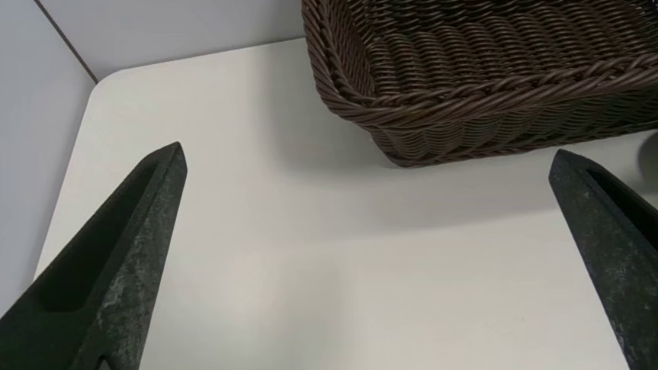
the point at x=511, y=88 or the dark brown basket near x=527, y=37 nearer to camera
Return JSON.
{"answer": "point at x=511, y=88"}
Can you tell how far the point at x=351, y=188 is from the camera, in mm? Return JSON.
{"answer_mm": 347}
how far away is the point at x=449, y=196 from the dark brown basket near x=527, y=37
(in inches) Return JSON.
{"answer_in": 6.1}
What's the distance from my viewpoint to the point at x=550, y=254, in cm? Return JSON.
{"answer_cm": 29.6}
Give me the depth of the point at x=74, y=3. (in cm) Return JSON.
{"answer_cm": 40.5}
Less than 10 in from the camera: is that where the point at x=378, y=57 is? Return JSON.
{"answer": false}
